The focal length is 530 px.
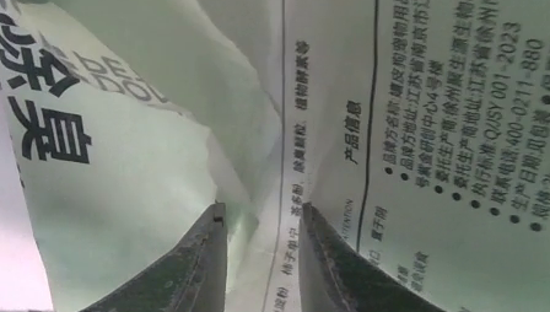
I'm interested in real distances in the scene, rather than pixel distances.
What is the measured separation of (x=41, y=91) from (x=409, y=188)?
10.3 cm

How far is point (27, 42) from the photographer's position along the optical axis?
0.140 m

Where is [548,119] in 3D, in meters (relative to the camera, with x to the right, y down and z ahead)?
(0.051, -0.007, 0.099)

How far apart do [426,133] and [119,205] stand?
9.8 cm

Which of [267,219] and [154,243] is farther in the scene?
[154,243]

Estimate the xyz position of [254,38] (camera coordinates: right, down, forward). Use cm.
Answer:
(-0.5, -2.9, 13.0)

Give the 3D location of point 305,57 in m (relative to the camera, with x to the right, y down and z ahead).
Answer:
(0.007, -0.023, 0.126)

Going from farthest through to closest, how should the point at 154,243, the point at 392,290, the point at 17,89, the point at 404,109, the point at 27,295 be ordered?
the point at 27,295 → the point at 154,243 → the point at 17,89 → the point at 404,109 → the point at 392,290

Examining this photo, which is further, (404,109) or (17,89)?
(17,89)

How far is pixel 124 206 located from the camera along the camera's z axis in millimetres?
165

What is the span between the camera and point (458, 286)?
0.419ft

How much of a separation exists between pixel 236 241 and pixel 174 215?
2.1cm

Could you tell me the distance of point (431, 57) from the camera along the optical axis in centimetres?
10.6

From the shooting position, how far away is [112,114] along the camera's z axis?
0.481ft

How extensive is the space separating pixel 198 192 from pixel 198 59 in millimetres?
39

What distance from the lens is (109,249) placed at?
17.9 cm

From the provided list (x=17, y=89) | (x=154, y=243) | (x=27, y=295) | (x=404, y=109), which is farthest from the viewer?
(x=27, y=295)

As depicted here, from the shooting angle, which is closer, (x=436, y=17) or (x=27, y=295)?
(x=436, y=17)

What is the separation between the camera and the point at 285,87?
5.21 inches

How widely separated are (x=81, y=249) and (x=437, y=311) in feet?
0.453

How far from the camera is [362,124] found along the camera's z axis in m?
0.124

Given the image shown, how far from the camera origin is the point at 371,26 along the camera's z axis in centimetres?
11.2

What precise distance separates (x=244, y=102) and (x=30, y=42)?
60 mm
